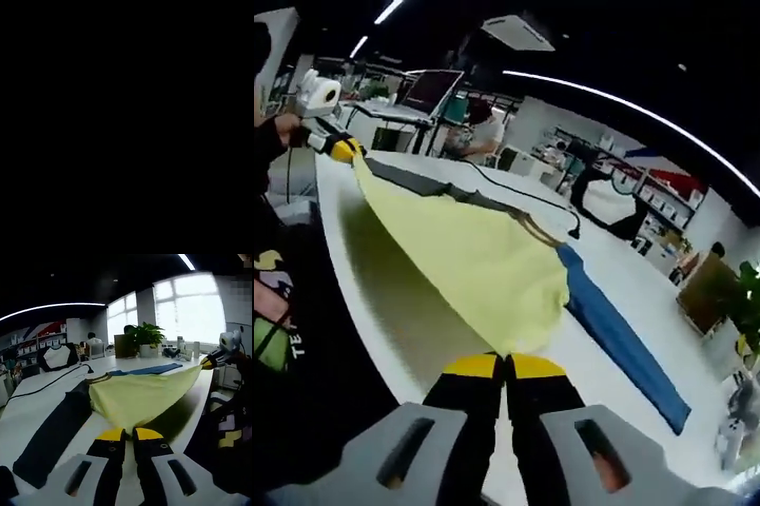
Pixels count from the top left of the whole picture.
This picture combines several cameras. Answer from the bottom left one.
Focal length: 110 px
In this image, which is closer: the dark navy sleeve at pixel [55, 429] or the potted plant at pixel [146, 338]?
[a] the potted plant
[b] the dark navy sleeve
[b]
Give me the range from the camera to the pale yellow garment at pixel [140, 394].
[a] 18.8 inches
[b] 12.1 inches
[b]
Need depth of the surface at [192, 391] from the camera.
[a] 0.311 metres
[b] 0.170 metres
[a]
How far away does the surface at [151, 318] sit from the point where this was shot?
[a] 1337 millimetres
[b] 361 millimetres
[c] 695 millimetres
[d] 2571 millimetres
[d]
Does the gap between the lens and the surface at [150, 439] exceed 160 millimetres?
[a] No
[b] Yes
[a]
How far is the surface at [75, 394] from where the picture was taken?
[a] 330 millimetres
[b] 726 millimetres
[a]
